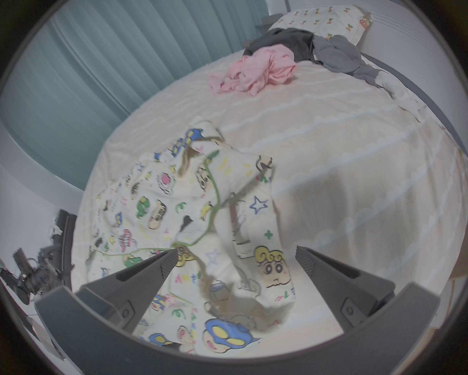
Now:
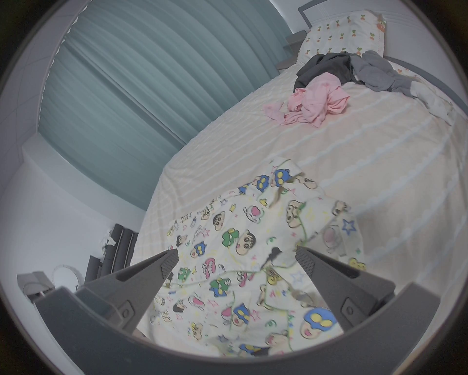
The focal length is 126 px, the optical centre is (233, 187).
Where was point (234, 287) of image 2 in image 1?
hidden
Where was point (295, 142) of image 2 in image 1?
[224, 108]
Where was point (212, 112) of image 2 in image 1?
[164, 82]
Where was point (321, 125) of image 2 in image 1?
[257, 94]
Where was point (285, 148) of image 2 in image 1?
[212, 114]
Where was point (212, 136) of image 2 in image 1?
[153, 105]
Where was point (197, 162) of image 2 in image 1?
[131, 134]
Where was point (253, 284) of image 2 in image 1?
hidden
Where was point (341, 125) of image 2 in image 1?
[279, 94]
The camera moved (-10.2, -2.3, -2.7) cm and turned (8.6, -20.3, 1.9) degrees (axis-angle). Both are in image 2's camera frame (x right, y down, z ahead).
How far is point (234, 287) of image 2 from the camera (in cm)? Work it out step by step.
Match in image 1: hidden, so can't triangulate
Depth by eye ≈ 21.8 cm
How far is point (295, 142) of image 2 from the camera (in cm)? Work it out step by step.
Match in image 1: (224, 108)
Lens distortion: too large to triangulate
Depth by eye ≈ 32.4 cm
